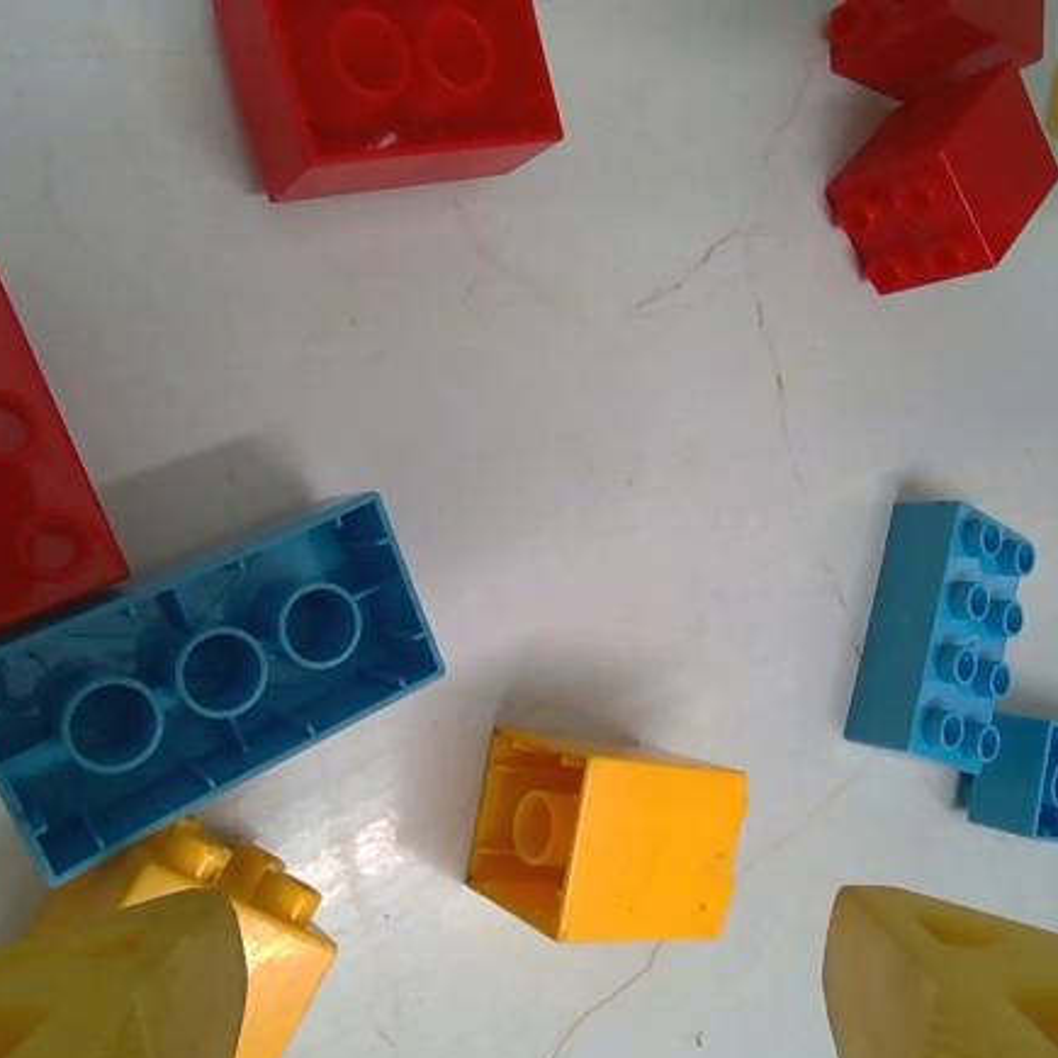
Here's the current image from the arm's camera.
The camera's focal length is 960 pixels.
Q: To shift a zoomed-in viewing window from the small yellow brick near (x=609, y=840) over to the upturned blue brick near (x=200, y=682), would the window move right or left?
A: left
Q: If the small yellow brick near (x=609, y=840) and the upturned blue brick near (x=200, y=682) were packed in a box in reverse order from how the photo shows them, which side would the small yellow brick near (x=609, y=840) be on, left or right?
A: left
